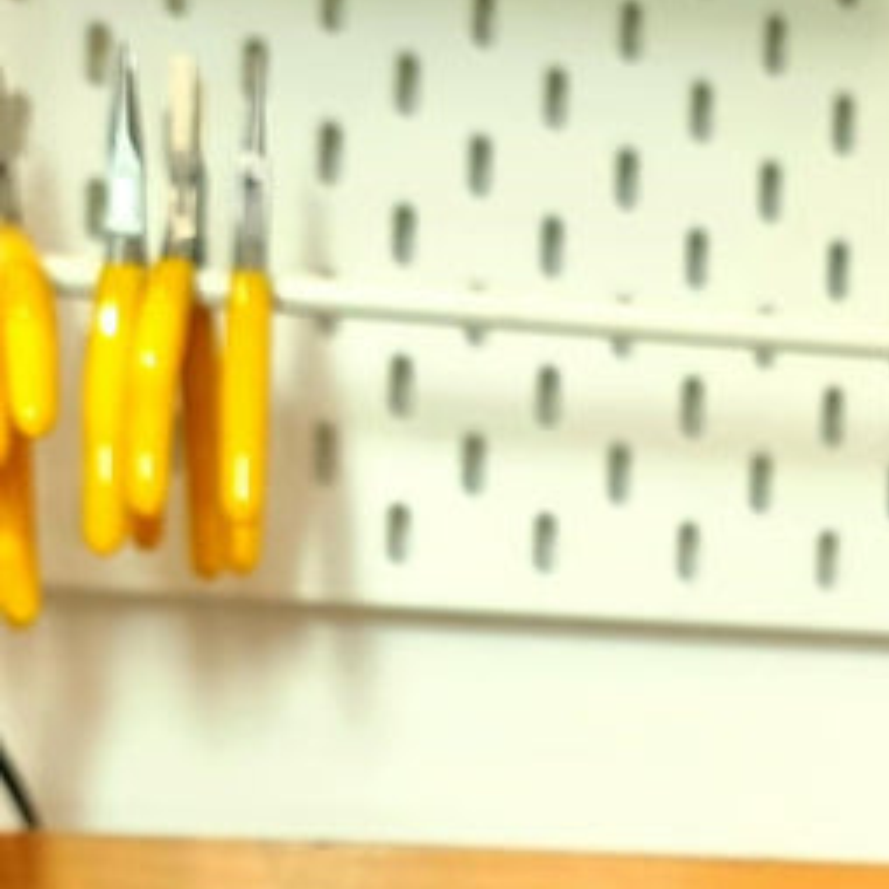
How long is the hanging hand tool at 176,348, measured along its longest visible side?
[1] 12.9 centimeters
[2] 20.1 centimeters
[1] 12.9 centimeters
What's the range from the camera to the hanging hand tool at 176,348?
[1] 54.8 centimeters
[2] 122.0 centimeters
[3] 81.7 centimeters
[3] 81.7 centimeters
